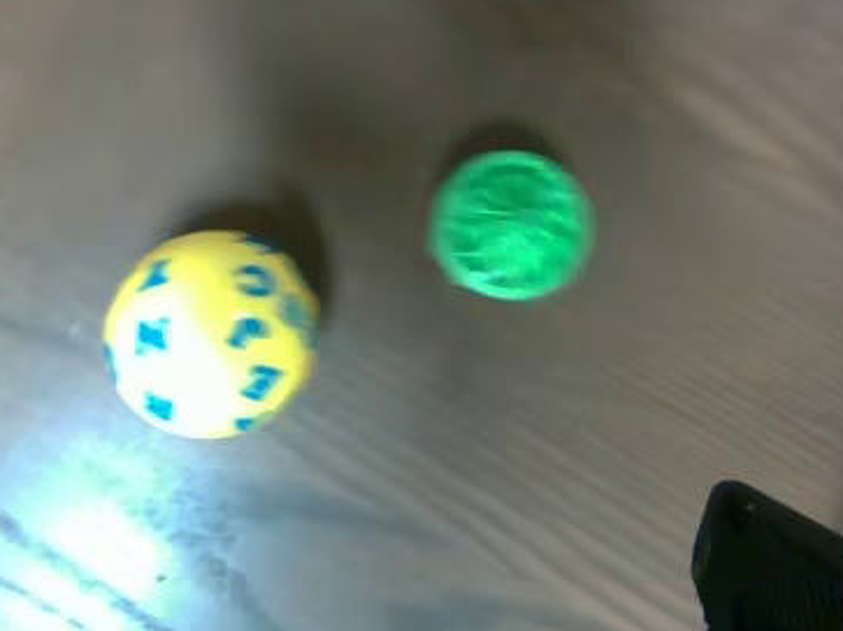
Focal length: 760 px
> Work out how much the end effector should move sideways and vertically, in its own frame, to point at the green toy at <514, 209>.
The in-plane displacement from the gripper axis to the green toy at <514, 209> amounts to 6.5 cm to the right and 2.8 cm down.
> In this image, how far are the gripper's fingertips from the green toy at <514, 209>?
I estimate 18.4 cm.
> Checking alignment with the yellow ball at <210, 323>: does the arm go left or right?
Left, that's it.
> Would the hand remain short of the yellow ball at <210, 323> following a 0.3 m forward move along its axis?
no
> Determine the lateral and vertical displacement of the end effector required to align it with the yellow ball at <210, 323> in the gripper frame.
Shift 3.3 cm to the left and 3.9 cm down.
